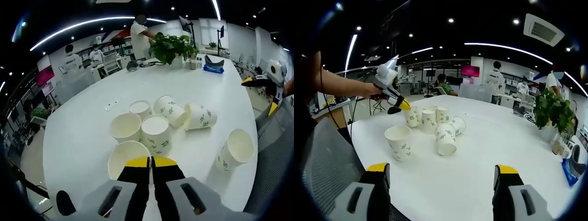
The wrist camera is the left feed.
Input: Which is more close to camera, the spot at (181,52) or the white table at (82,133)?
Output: the white table at (82,133)
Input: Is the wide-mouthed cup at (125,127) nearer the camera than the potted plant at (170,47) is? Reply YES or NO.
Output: YES
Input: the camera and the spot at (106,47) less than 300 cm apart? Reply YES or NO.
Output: NO
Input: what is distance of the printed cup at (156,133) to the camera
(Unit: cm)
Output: 16.6 cm
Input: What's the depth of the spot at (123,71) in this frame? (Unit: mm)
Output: 948 mm
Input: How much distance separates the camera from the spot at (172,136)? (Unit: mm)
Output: 252 mm
